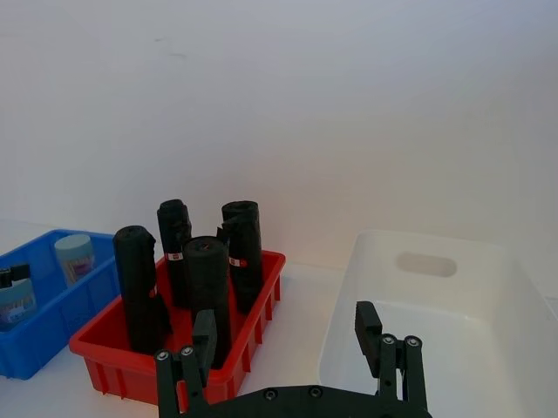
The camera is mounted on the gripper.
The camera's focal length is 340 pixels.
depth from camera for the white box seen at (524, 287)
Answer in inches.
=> 14.3 inches
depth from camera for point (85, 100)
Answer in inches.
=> 24.5 inches
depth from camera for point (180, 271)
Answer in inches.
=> 18.8 inches
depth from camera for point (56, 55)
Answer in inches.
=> 23.8 inches
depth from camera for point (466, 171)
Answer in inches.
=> 19.0 inches
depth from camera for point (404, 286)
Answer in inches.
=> 19.1 inches
